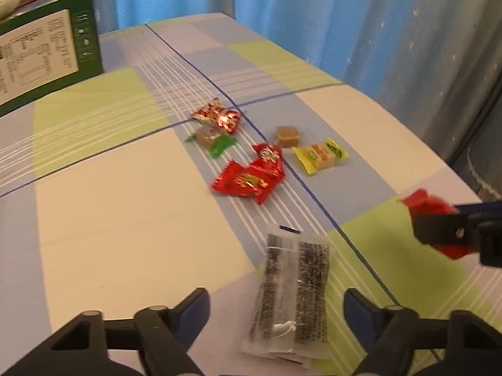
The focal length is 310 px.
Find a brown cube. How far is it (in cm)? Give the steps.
Position in the image: (288, 135)
Edges: (274, 136), (301, 136)
Size in the image = 301 - 274 = 27 px
Physical size ≈ 2.4 cm
Distance = focal length · physical size / size in the image = 310 · 2.4 / 27 = 27.6 cm
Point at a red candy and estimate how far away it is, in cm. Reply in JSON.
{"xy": [426, 202], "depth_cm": 17.1}
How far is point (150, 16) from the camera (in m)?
0.569
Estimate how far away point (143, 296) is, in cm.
17.7
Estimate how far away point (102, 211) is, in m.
0.210
